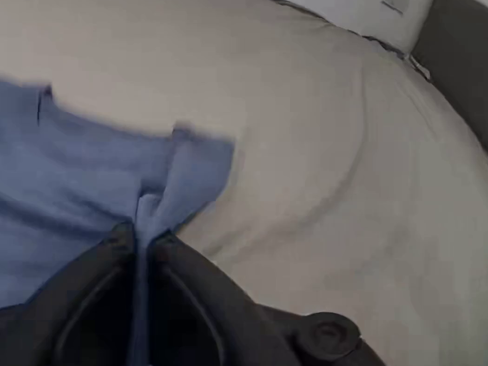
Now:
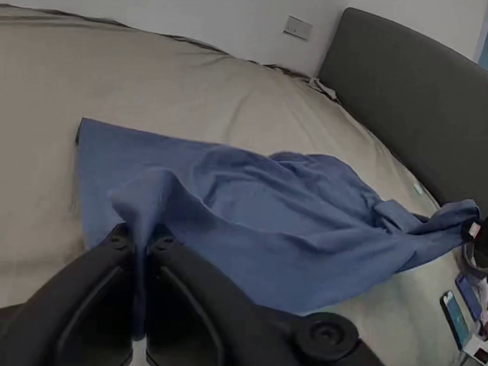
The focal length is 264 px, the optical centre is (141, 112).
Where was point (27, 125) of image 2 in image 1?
[167, 90]
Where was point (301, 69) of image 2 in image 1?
[396, 44]
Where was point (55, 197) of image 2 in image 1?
[225, 178]
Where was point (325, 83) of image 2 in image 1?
[420, 61]
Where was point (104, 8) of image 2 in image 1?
out of view
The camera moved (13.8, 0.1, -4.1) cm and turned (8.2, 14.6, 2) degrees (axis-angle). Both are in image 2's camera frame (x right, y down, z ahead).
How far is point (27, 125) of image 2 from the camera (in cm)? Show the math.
In image 1: (167, 90)
Lens distortion: too large to triangulate
Depth by eye ~ 43.7 cm
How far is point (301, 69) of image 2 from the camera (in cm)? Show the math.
In image 1: (396, 44)
Lens distortion: too large to triangulate
Depth by eye ~ 137.4 cm
